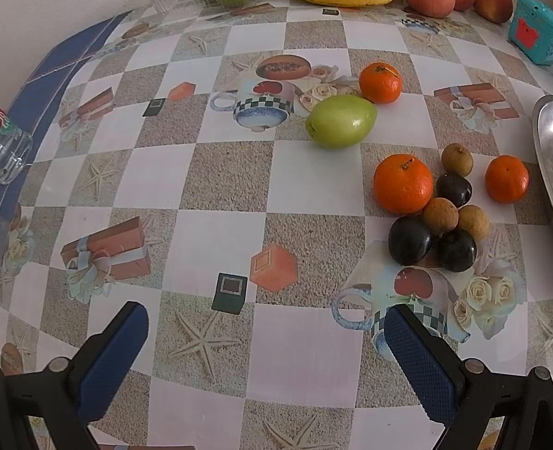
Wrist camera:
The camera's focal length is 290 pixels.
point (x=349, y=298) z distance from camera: 6.5 inches
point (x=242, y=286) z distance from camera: 7.0 inches
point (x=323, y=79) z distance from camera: 9.3 inches
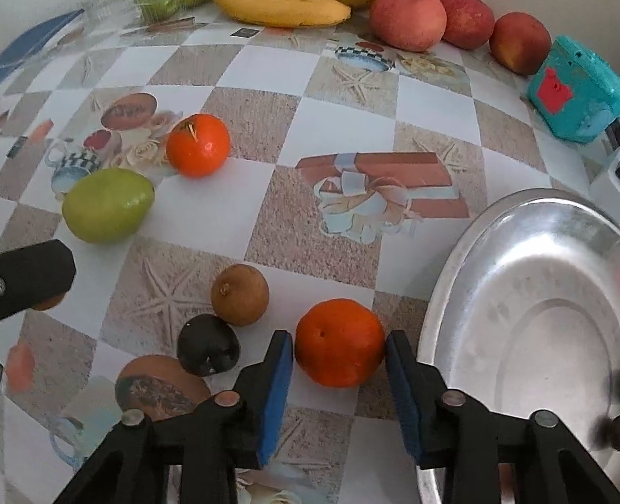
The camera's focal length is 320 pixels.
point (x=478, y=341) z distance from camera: 5.6 inches
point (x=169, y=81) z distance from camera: 8.3 inches
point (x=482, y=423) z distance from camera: 2.4 inches
